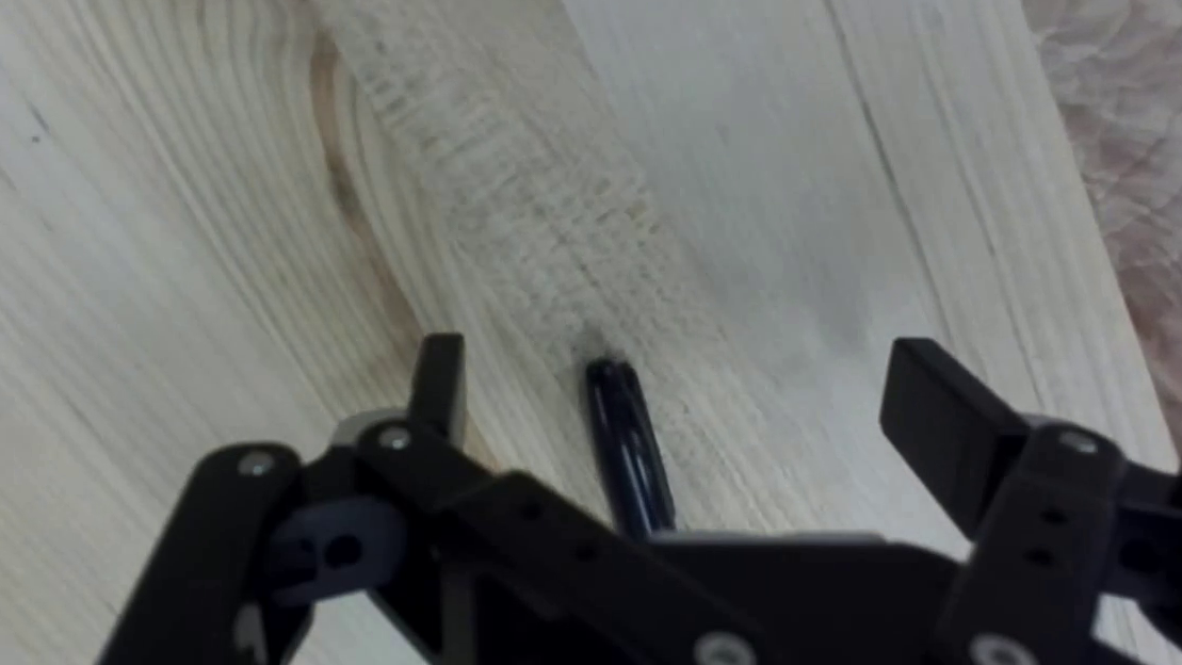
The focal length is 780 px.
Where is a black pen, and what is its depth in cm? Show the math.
Pixel: (618, 412)
Edge pixels: (597, 456), (655, 440)
Size in pixels = √((655 − 597)² + (456 − 440)²) = 60 px
Real size ≈ 1.3 cm
Distance = focal length × real size / size in pixels = 780 × 1.3 / 60 = 16.9 cm
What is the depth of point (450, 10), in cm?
15.2
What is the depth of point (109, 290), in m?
0.157
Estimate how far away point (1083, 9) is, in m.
0.163
